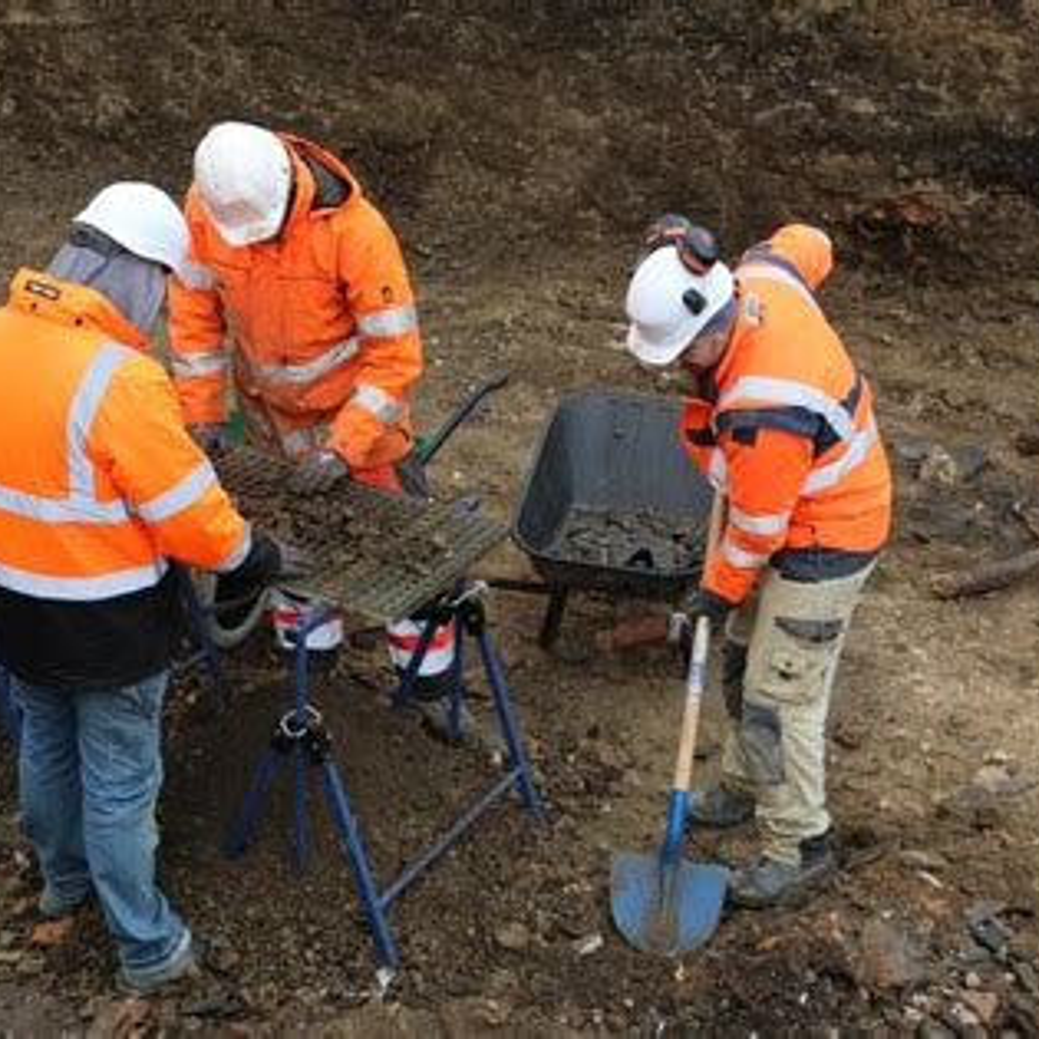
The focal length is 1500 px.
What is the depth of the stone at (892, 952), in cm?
399.2
